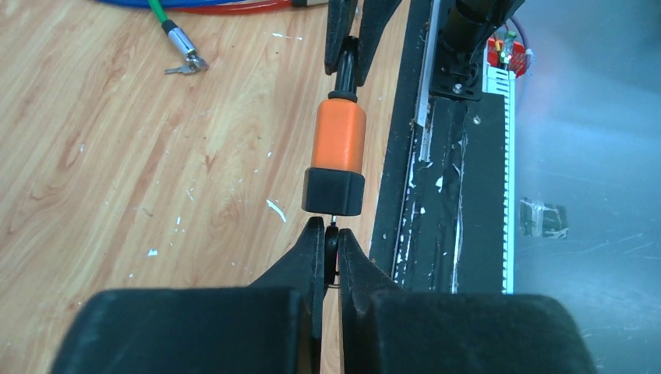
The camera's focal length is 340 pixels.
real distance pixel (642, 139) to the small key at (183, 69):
62.3 cm.
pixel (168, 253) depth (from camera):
35.2 cm.
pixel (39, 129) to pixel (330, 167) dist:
45.1 cm.
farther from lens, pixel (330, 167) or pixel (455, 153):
Pixel (455, 153).
